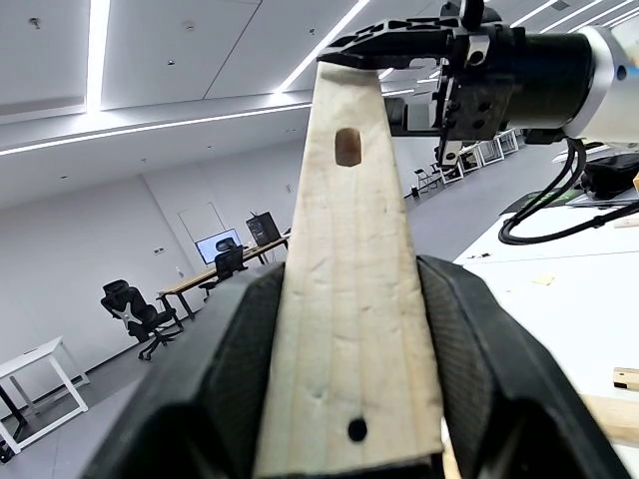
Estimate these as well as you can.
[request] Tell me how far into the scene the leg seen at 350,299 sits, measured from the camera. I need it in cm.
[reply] The camera is 8.2 cm from the leg seen at 350,299.
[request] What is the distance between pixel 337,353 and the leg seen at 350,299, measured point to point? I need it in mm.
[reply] Best guess: 15 mm.
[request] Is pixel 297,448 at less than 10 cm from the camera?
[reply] yes
